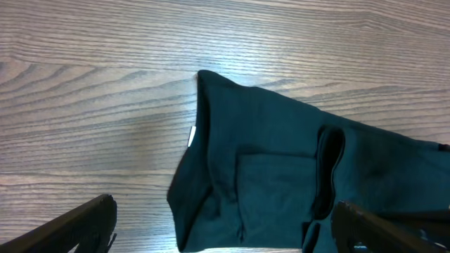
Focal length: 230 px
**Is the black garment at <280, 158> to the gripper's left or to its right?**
right

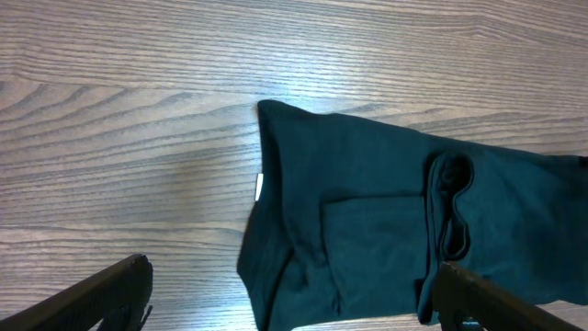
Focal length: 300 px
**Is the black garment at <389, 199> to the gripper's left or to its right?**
right

